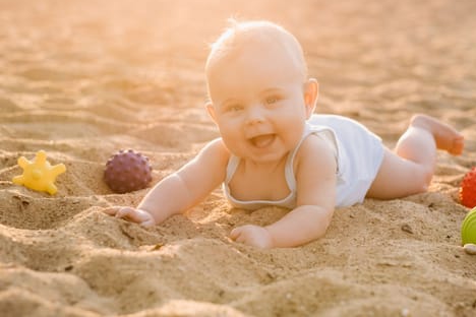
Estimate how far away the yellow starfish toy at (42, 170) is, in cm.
305.7
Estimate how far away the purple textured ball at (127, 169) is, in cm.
333.4
